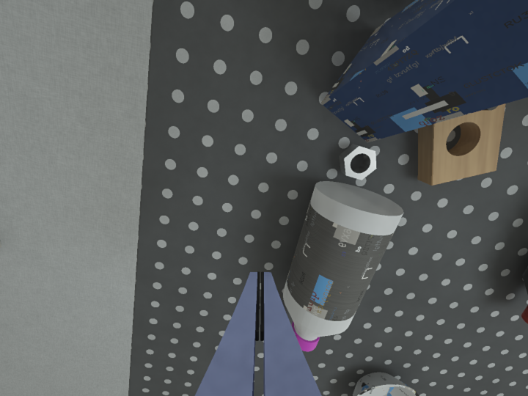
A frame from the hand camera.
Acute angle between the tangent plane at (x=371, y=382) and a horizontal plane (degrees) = 53
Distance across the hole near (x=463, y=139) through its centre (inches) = 1.0
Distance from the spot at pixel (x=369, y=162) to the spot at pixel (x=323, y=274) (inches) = 3.9
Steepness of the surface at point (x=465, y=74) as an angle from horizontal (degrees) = 68
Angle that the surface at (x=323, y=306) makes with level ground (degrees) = 17
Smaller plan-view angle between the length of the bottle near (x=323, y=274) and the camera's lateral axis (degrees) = 79
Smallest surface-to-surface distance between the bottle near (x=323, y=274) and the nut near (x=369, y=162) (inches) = 0.4
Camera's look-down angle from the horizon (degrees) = 68
